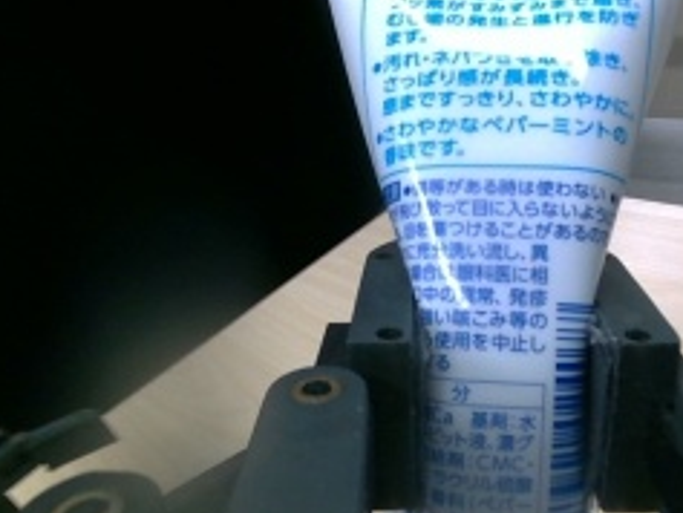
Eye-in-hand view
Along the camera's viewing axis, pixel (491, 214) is 69 millimetres out.
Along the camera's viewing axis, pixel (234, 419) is 471 millimetres out.
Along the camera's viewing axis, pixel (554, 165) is 67 millimetres out.
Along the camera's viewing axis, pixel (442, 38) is 73 millimetres out.
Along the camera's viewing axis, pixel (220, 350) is 557 millimetres out.
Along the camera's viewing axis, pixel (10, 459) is 346 millimetres out.
